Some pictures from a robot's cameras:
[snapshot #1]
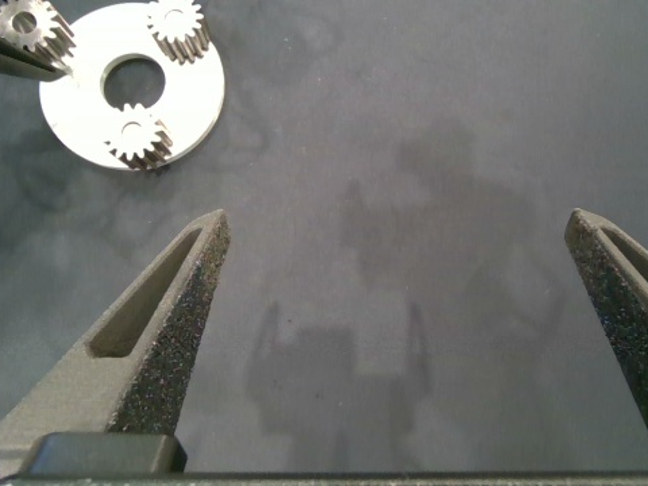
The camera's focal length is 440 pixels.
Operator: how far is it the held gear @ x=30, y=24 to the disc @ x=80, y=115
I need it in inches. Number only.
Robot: 2.5
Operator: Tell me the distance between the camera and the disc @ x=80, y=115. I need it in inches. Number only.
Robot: 13.6
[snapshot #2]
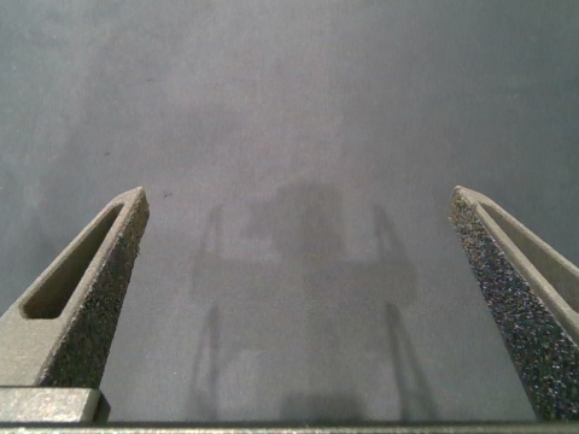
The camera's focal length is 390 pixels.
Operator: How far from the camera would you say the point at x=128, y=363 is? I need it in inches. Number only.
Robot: 8.4
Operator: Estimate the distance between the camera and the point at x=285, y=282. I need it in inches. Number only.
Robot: 9.2
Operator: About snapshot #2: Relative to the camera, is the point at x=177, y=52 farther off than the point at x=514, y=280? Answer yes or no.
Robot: yes
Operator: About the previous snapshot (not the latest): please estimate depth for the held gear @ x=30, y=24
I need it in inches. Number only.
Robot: 11.9
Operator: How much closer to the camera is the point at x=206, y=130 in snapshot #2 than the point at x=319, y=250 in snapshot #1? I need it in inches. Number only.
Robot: 2.4
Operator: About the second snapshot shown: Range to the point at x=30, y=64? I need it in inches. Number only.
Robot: 11.9
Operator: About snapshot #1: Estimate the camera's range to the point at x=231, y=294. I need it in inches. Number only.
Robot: 13.0
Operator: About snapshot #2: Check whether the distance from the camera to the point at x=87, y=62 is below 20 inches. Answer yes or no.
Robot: yes
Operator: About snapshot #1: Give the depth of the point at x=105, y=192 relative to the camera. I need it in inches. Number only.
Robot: 13.6
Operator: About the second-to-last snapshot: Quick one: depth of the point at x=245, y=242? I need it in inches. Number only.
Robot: 13.3
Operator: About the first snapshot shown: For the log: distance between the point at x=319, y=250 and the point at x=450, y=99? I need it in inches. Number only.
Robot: 6.5
